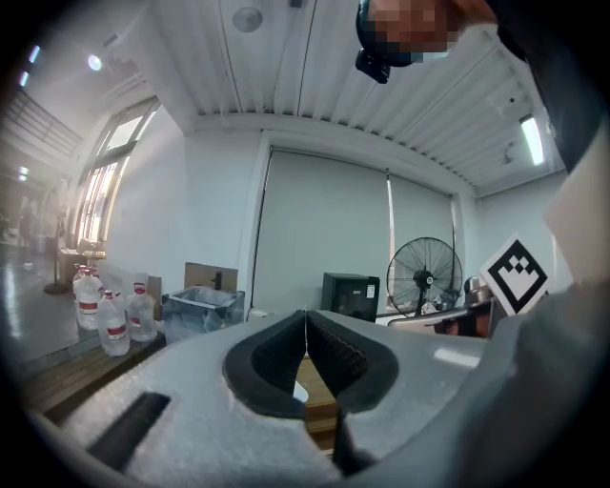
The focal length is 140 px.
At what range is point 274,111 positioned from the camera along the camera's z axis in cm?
150.6

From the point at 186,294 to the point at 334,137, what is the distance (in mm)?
2397

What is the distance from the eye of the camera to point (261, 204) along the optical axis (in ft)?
5.489

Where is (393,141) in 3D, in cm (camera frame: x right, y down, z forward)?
(135.1, -151.9, 174.9)

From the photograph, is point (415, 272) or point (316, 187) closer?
point (415, 272)

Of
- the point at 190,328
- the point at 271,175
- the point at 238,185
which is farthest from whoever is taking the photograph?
the point at 271,175

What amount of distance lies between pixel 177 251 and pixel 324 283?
162.9 cm

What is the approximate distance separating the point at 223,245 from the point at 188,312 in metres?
0.756

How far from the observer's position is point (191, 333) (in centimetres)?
73.7

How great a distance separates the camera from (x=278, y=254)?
5.350 ft

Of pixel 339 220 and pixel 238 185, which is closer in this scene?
pixel 238 185

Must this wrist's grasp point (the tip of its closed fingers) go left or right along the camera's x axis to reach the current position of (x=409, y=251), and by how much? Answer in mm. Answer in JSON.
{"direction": "right", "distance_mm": 1081}

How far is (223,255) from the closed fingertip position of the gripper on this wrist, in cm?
151.4

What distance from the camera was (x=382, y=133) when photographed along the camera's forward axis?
5.483 ft

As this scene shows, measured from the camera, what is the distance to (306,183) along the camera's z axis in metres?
1.778

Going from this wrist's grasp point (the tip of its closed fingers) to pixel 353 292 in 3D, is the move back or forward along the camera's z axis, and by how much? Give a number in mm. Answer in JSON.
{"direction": "forward", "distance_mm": 947}

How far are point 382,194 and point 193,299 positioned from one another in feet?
8.631

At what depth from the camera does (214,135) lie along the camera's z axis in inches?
58.23

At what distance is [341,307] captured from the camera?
3.407 feet

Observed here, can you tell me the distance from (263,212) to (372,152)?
1.707 meters

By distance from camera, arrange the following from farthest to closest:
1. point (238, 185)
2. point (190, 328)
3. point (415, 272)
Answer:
point (238, 185) → point (415, 272) → point (190, 328)

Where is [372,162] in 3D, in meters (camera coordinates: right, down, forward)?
(1.006, -1.170, 1.894)

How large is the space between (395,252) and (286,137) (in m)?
2.140

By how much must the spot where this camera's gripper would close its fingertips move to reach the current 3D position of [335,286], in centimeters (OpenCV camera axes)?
(21.9, 29.9, 94.2)

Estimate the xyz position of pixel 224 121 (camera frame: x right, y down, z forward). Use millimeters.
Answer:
(-1018, -1502, 1364)

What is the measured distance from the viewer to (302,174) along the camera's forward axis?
1.786 metres
